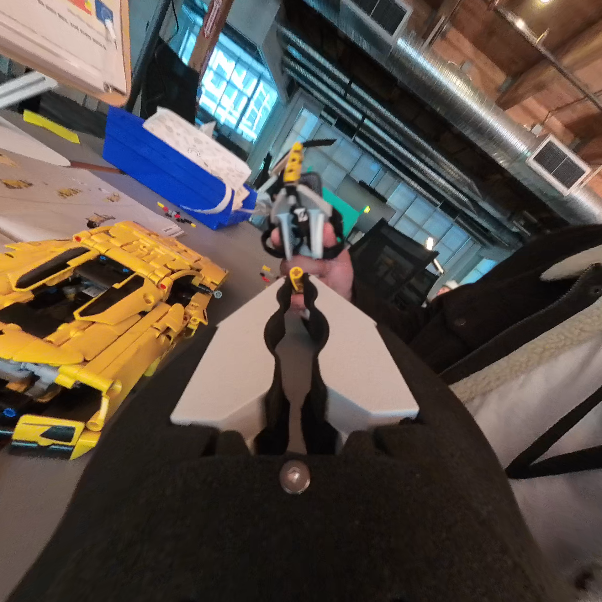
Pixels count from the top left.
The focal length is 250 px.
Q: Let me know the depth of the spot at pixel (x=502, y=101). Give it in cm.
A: 313.6 centimeters
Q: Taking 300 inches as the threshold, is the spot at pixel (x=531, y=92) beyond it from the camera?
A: no
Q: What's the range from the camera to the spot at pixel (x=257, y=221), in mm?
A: 885 millimeters
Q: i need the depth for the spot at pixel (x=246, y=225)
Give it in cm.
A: 77.0 centimeters
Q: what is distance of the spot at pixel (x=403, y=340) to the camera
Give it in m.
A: 0.402 meters
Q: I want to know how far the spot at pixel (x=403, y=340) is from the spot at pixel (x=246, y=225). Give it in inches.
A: 22.6 inches
